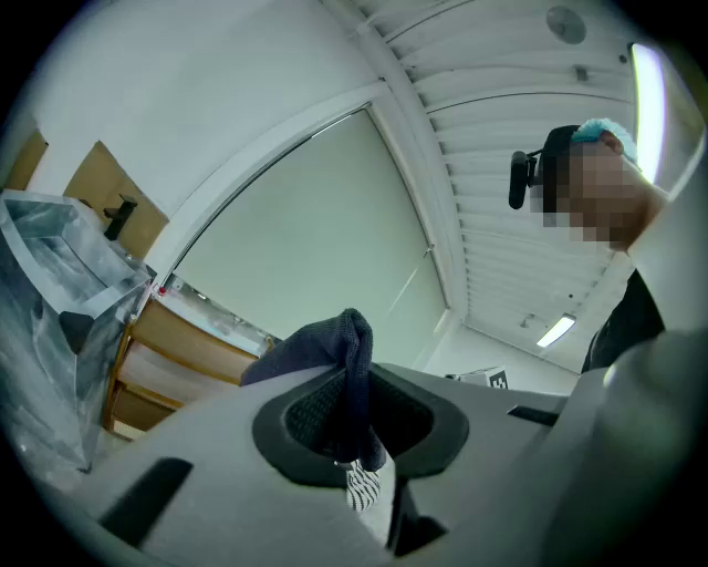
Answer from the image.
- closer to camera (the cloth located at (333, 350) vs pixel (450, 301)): The cloth located at (333, 350).
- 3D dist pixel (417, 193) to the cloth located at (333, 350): 1.9 metres.
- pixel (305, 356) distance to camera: 0.1 metres.
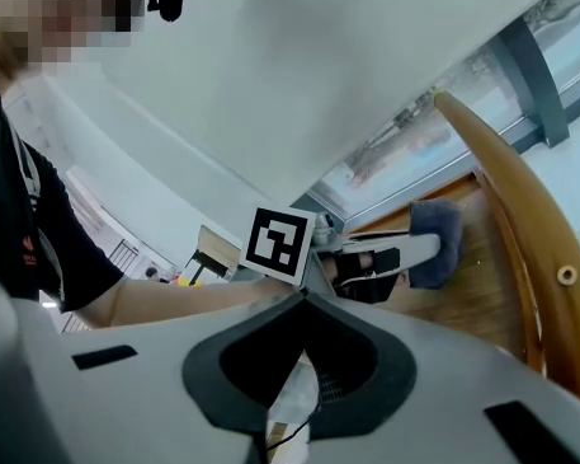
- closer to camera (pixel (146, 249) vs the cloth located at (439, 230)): The cloth located at (439, 230).
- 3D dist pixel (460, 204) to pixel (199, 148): 0.9 metres.
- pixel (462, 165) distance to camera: 0.4 metres.
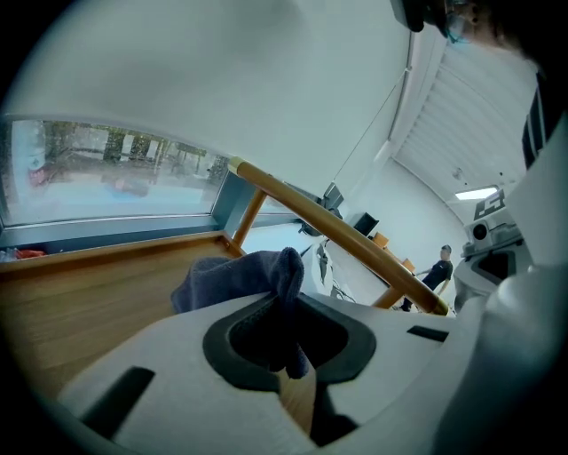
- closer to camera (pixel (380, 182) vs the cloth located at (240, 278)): The cloth located at (240, 278).
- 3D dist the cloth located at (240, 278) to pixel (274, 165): 0.5 metres.
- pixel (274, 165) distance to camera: 0.5 metres.
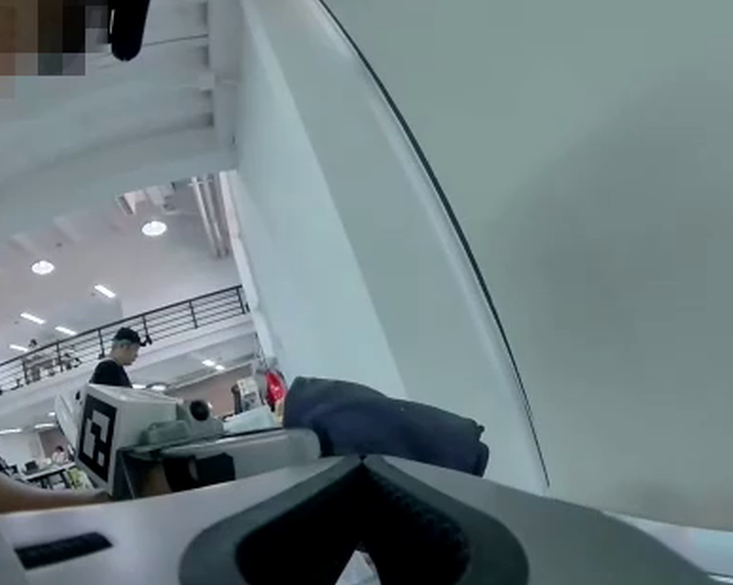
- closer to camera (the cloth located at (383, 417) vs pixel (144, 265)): The cloth located at (383, 417).
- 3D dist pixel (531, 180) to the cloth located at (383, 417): 0.4 metres.
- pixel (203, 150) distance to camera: 1.7 metres.
